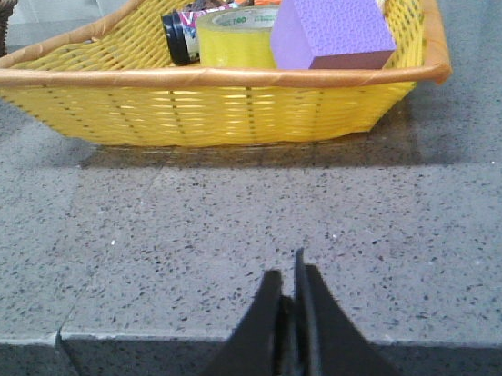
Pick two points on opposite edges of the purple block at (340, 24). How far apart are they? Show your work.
True span ≈ 8.0 cm
Opposite edges: (274, 24), (386, 24)
Apparent span = 386 - 274 = 112 px
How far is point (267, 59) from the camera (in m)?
0.352
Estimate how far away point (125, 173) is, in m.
0.299
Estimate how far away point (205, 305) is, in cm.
19.5
